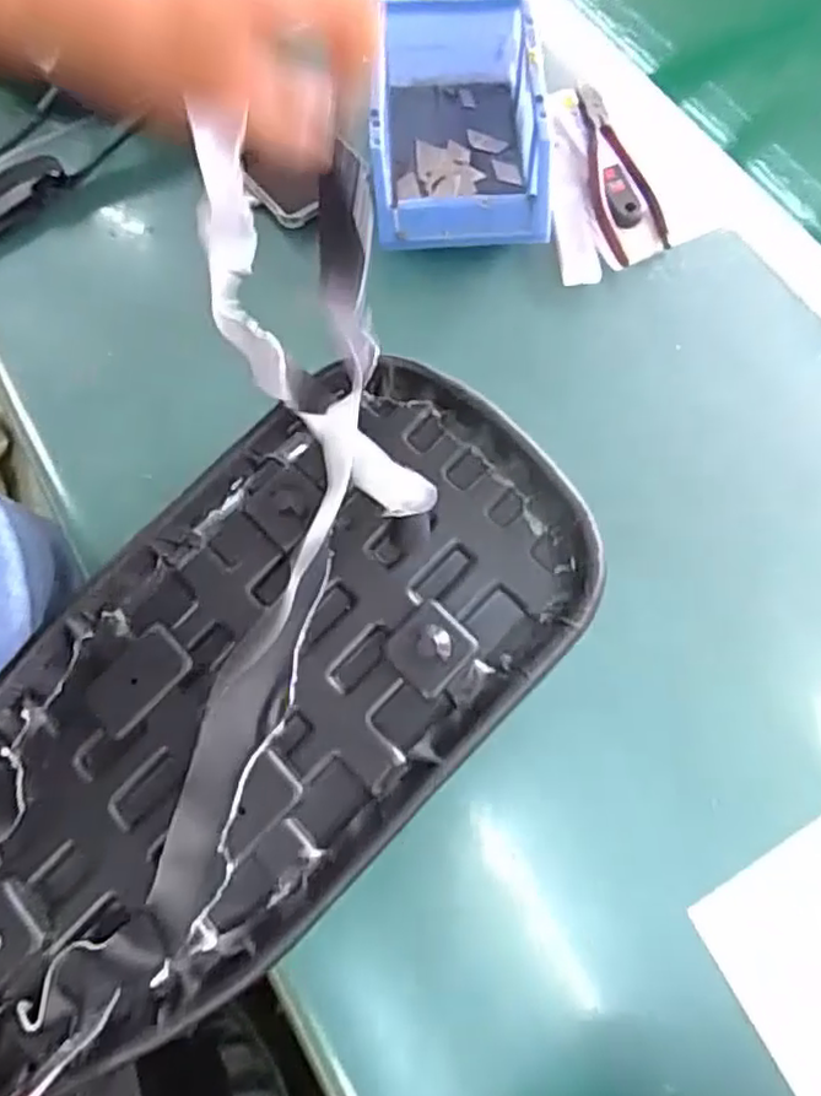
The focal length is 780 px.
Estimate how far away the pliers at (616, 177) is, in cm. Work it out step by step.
Edge pixels: (575, 91), (653, 257)
Real size across the line of sight: about 13.6 cm
Size in pixels = sqrt((653 - 575)^2 + (257 - 91)^2) = 183 px
Distance from the camera = focal length * real size / size in pixels = 780 * 13.6 / 183 = 58.0 cm
